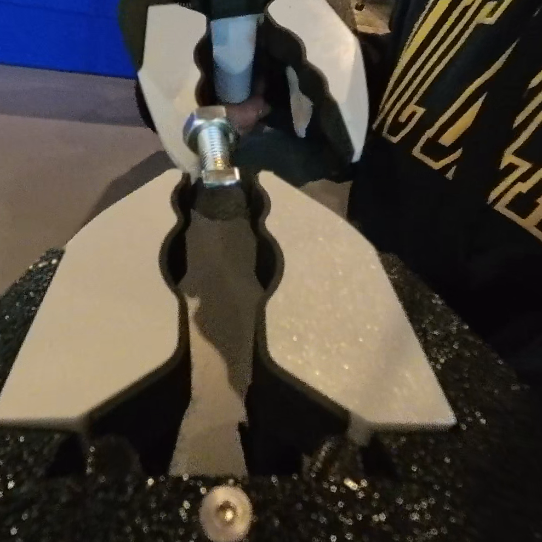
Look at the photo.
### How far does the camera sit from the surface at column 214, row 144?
12.6 centimeters

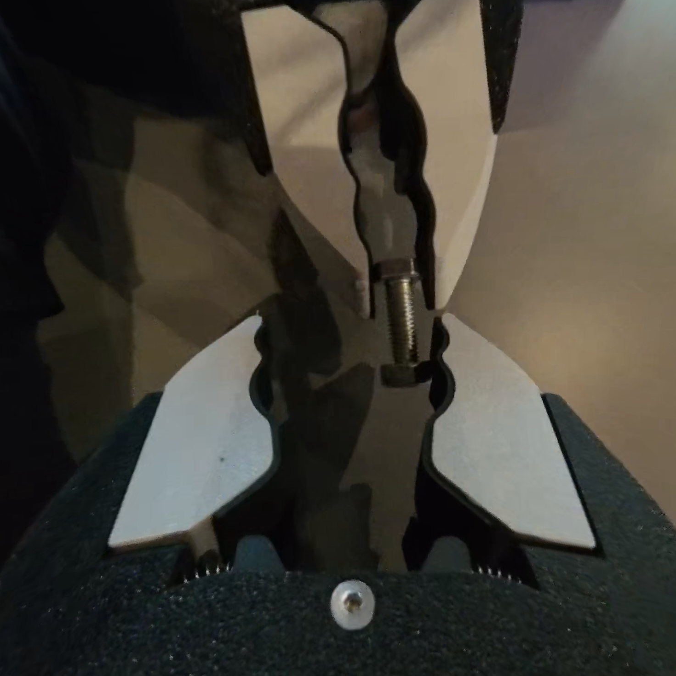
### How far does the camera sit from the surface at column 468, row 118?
11.2 centimeters

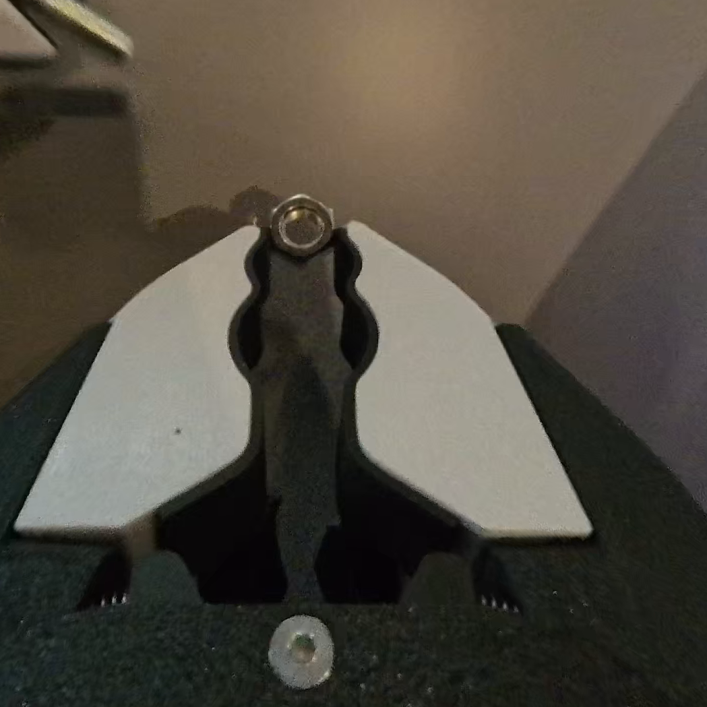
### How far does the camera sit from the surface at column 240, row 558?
16.0 centimeters

